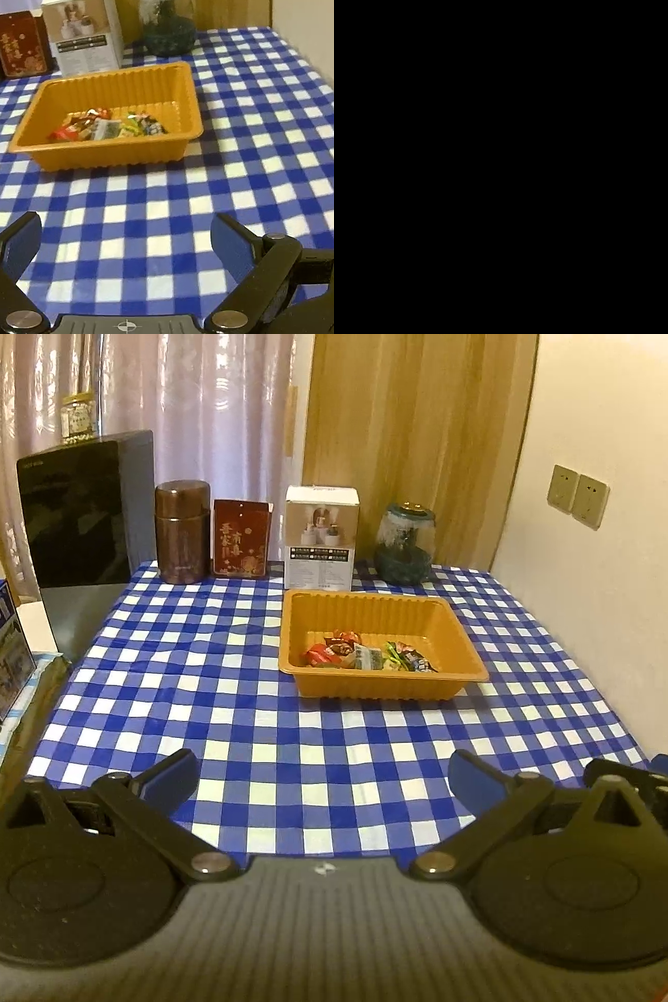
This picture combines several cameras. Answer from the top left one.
The orange plastic tray at pixel column 127, row 86 — how wide is it in reality? Roughly is fine. Use a full sentence. The real-world width of the orange plastic tray at pixel column 127, row 86 is close to 279 millimeters.
what is distance of the orange plastic tray at pixel column 127, row 86 to the camera
Roughly is fine. Use a full sentence. The estimated depth of the orange plastic tray at pixel column 127, row 86 from the camera is 634 millimeters.
